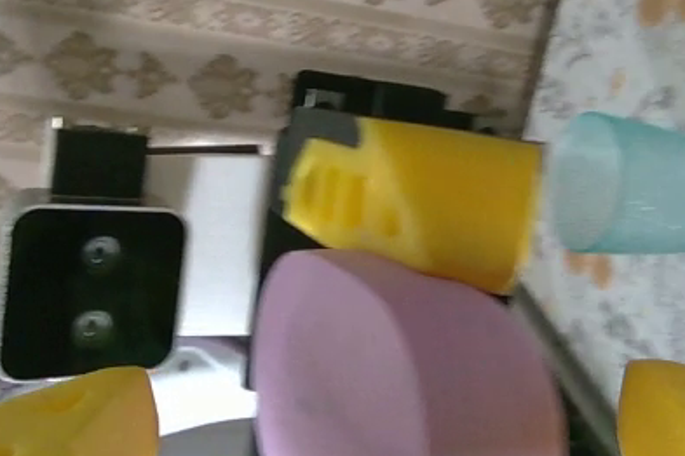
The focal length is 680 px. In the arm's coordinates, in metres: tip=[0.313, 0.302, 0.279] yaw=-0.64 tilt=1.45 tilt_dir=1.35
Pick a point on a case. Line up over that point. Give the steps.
Case: pixel (400, 408)
Spot straight below the gripper: (388, 395)
Error right in the image ≈ 0.012 m
Error up in the image ≈ -0.006 m
Image right, in the arm's axes = (cos(yaw), sin(yaw)) = (cos(-0.64), sin(-0.64)) = (0.802, -0.597)
Image up, in the arm's axes = (-sin(yaw), cos(yaw)) = (0.597, 0.802)
Move = error right * image right + error up * image up = 0.012 * (0.802, -0.597) + (-0.006) * (0.597, 0.802) = (0.006, -0.012) m
New position = tip + move = (0.313, 0.302) + (0.006, -0.012) = (0.319, 0.290) m
Distance to move = sqrt(0.006^2 + (-0.012)^2) = 0.013 m
Already lined up (within 0.02 m)? 0.013 < 0.02, so yes
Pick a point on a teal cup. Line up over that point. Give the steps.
Teal cup: pixel (654, 206)
Spot straight below the gripper: (388, 395)
Error right in the image ≈ -0.143 m (as if seen from straight overhead; perspective puts the point's pixel right of the landing spot)
Error up in the image ≈ 0.157 m
Image right, in the arm's axes = (cos(yaw), sin(yaw)) = (cos(-0.64), sin(-0.64)) = (0.802, -0.597)
Image up, in the arm's axes = (-sin(yaw), cos(yaw)) = (0.597, 0.802)
Move = error right * image right + error up * image up = -0.143 * (0.802, -0.597) + 0.157 * (0.597, 0.802) = (-0.021, 0.211) m
New position = tip + move = (0.313, 0.302) + (-0.021, 0.211) = (0.292, 0.513) m
Distance to move = sqrt((-0.021)^2 + 0.211^2) = 0.212 m
Already lined up (within 0.02 m)? 0.212 >= 0.02, so no
